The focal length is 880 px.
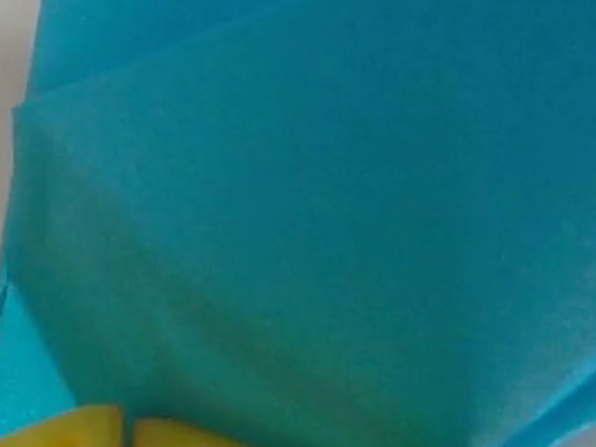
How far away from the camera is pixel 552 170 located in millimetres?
62

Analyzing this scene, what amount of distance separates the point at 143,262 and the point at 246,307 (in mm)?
12

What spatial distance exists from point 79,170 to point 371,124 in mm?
33

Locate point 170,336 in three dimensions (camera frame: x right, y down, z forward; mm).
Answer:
(-12, 11, 85)

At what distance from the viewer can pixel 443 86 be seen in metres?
0.065

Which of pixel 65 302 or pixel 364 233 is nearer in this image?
pixel 364 233

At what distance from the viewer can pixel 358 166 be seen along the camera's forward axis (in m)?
0.070

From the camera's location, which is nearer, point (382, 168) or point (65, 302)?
point (382, 168)

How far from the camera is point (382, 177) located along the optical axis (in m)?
0.069

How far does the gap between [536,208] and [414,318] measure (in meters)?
0.013

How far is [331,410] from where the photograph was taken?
0.078m

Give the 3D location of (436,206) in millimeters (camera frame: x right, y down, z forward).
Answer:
(10, -1, 67)

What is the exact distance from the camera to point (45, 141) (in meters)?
0.088

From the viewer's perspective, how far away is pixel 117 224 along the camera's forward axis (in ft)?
0.279

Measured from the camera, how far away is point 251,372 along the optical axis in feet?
0.267

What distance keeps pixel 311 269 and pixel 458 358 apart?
0.013 metres

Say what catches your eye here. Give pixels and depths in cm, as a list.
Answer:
- folded paper (423, 18): 6.4 cm
